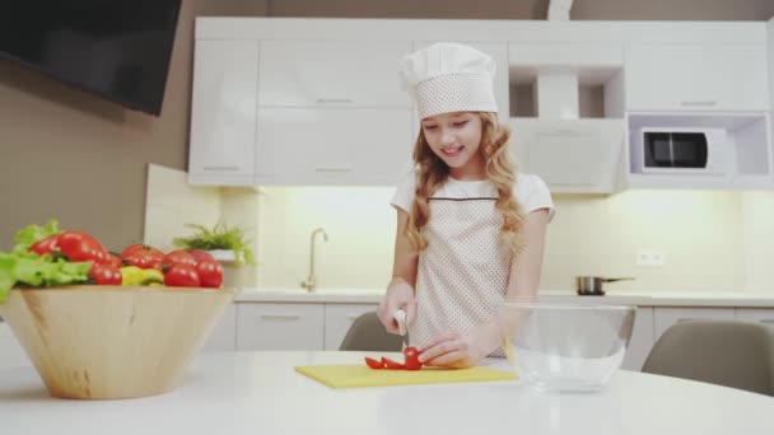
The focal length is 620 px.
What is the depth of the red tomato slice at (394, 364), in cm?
94.7
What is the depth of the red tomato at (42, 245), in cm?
69.3
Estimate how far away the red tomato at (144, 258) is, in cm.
77.9
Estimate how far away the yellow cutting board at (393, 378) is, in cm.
88.4
